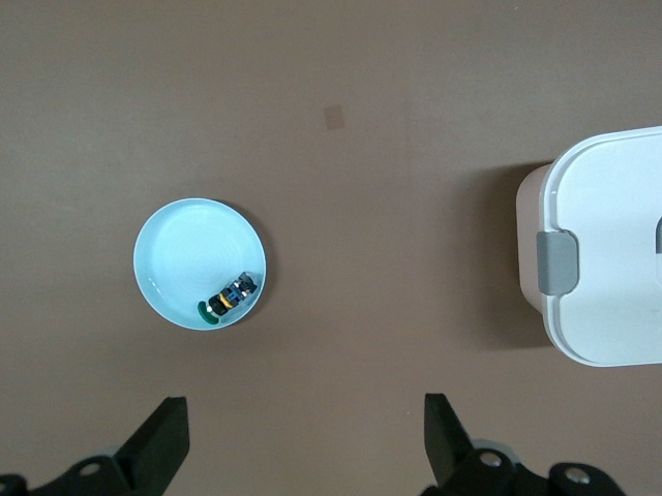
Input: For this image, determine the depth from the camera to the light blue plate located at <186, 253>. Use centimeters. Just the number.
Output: 56.3
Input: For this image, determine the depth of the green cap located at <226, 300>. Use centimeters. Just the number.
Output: 53.1
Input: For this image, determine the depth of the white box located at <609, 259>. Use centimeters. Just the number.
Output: 38.8
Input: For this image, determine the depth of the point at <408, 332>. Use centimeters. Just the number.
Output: 56.7
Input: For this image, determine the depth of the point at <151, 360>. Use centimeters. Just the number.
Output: 59.2
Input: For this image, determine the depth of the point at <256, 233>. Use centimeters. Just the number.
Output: 55.7
